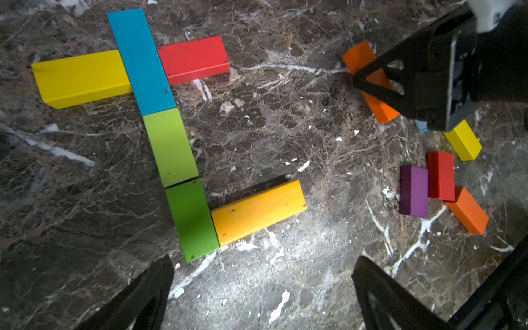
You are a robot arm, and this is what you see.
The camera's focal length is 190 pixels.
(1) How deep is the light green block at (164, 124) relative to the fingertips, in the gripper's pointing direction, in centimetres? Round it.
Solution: 9 cm
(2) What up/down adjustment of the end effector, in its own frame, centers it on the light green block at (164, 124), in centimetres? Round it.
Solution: up 4 cm
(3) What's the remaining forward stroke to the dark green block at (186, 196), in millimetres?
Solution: 65 mm
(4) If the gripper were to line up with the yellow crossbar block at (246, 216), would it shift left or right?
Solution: left
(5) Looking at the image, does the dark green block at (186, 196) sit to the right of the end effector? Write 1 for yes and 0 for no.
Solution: 0
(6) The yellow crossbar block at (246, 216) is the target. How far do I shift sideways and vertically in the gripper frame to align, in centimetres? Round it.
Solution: left 1 cm, then down 3 cm
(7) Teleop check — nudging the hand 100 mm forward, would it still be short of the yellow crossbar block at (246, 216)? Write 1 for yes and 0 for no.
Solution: 0
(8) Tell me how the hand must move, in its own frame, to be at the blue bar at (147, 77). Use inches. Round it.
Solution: left 4 in, then up 3 in, then forward 4 in
